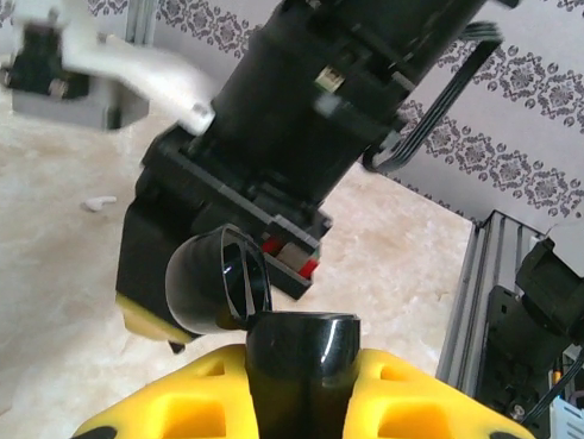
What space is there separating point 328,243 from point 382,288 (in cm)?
8.3

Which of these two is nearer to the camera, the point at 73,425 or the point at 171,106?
the point at 171,106

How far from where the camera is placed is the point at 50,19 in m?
0.145

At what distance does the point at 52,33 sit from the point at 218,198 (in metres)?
0.078

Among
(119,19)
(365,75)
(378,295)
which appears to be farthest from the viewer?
(119,19)

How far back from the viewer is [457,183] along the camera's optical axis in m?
0.776

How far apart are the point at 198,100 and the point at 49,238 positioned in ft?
1.121

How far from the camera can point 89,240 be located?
449 millimetres

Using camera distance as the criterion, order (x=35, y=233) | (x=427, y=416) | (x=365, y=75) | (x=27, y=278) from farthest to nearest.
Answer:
(x=35, y=233) > (x=27, y=278) > (x=365, y=75) > (x=427, y=416)

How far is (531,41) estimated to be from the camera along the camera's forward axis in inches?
25.19

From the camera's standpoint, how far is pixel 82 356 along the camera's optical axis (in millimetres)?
357

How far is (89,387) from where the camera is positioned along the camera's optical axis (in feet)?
1.119

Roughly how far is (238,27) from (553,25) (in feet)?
1.638

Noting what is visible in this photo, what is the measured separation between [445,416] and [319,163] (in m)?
0.105

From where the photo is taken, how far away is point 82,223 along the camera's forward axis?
1.521ft

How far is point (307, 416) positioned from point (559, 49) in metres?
0.716

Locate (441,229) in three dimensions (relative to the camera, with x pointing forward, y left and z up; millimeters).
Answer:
(670, -216, -13)

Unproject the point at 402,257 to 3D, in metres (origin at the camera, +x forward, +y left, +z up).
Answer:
(0.587, -0.139, -0.048)

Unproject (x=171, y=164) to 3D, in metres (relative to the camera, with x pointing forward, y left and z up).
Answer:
(0.136, 0.035, 0.016)

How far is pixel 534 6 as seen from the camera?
62.0 cm

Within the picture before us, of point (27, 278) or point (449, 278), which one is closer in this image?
point (27, 278)

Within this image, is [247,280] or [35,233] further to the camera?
[35,233]

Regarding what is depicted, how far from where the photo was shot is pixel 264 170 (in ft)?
0.526
